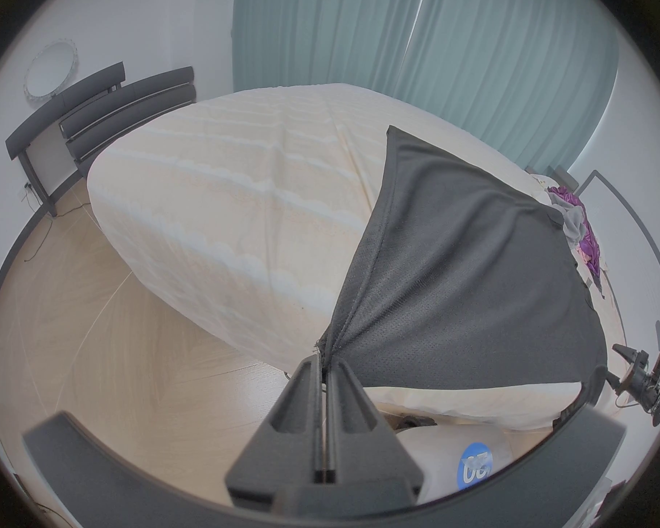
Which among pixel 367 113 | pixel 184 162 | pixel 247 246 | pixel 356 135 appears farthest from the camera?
pixel 367 113

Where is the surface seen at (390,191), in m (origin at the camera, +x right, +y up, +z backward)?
(0.064, 0.077, -0.188)

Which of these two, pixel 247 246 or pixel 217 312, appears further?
pixel 217 312

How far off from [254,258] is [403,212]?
14.2 centimetres

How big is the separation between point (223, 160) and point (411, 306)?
0.790 ft

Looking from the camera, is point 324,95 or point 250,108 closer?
point 250,108

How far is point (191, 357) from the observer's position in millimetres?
402

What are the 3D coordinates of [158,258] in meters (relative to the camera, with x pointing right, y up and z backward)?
(-0.207, 0.007, -0.177)

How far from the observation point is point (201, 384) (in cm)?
37.1

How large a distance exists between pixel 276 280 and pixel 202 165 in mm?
166

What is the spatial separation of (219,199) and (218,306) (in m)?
0.11

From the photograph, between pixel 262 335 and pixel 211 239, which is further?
pixel 262 335

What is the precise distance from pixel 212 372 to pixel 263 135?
0.54 meters

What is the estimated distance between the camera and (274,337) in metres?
0.18

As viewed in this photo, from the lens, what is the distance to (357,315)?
12.0 centimetres

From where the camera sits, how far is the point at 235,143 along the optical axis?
206 millimetres

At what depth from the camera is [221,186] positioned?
15.8 centimetres

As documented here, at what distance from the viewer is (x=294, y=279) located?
131 millimetres

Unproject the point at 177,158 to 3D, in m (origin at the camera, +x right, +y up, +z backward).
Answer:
(-0.191, 0.133, -0.174)

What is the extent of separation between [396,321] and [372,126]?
0.40 m

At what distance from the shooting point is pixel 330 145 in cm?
24.0

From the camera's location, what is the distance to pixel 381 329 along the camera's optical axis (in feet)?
0.40

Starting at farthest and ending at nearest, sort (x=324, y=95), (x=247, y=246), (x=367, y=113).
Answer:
1. (x=324, y=95)
2. (x=367, y=113)
3. (x=247, y=246)
